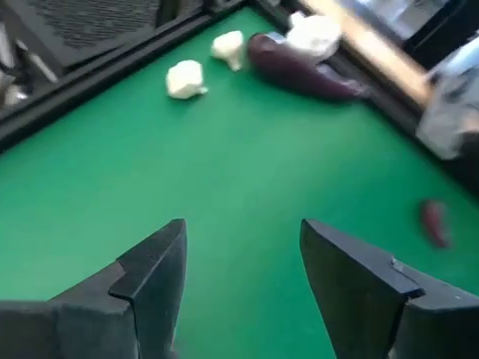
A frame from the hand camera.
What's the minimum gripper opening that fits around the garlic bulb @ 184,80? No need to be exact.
4 cm
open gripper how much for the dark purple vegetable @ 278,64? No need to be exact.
4 cm
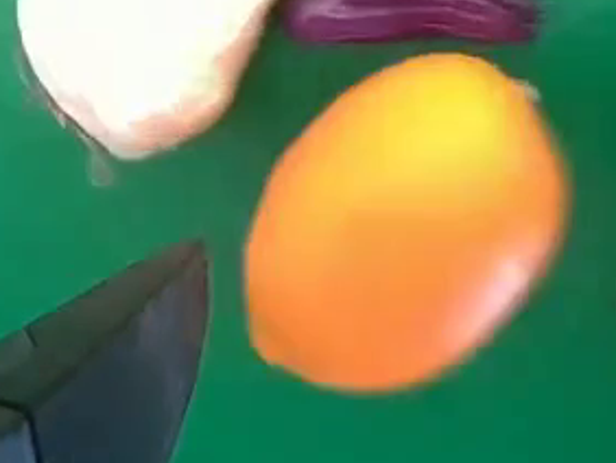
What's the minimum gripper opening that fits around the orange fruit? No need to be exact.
7 cm
